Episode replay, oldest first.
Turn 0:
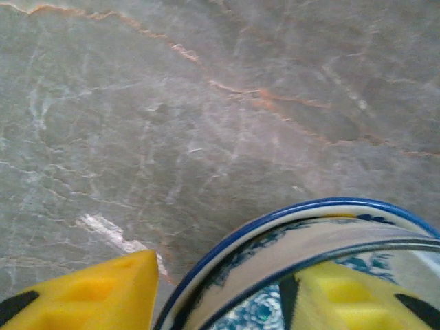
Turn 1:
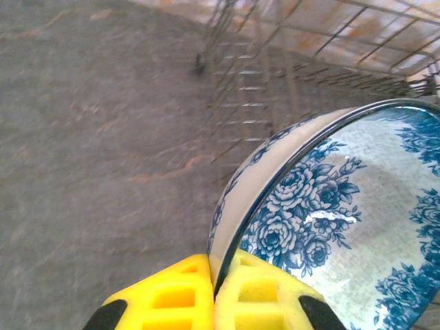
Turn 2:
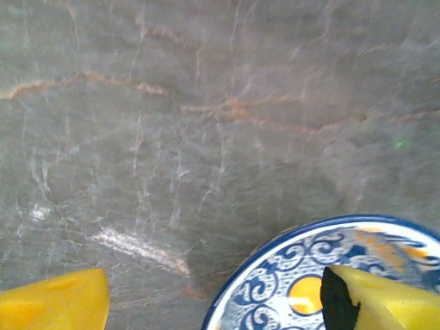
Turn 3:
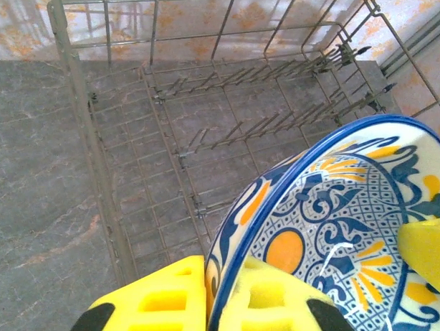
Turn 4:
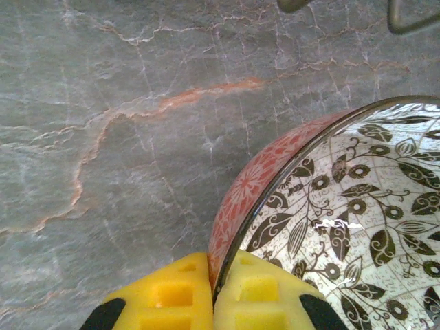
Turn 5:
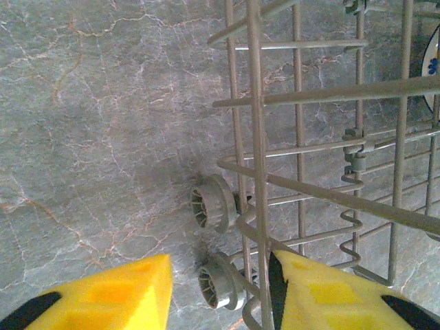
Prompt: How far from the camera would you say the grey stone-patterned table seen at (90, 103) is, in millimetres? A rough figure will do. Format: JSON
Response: {"estimate_mm": 142}

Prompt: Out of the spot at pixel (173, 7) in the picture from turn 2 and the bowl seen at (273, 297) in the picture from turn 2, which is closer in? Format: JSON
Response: {"estimate": "spot at pixel (173, 7) in the picture from turn 2"}

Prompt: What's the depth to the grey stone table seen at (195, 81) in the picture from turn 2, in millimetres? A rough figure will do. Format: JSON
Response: {"estimate_mm": 164}

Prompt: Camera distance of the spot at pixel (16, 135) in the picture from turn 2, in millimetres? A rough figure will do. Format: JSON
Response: {"estimate_mm": 157}

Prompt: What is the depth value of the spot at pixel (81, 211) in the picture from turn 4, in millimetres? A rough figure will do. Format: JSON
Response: {"estimate_mm": 114}

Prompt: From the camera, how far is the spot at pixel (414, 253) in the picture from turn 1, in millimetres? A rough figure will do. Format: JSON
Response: {"estimate_mm": 132}

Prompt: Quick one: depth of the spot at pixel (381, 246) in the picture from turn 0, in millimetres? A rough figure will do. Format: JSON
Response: {"estimate_mm": 91}

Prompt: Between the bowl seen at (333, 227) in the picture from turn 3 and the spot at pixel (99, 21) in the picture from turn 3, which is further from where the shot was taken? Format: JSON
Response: {"estimate": "spot at pixel (99, 21) in the picture from turn 3"}

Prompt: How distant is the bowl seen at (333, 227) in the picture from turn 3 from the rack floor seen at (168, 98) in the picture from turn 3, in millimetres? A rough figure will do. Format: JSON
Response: {"estimate_mm": 402}

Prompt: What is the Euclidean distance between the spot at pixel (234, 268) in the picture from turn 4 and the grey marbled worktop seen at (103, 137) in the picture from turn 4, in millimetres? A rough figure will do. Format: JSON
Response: {"estimate_mm": 77}

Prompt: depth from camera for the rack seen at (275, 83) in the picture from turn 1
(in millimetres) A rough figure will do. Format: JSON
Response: {"estimate_mm": 526}

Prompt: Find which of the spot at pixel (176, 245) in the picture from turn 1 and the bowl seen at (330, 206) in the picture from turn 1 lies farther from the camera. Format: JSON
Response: {"estimate": "spot at pixel (176, 245) in the picture from turn 1"}

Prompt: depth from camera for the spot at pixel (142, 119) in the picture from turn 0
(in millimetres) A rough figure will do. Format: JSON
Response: {"estimate_mm": 124}

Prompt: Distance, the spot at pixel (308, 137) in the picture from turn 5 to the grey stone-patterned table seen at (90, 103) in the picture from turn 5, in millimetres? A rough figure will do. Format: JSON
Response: {"estimate_mm": 160}

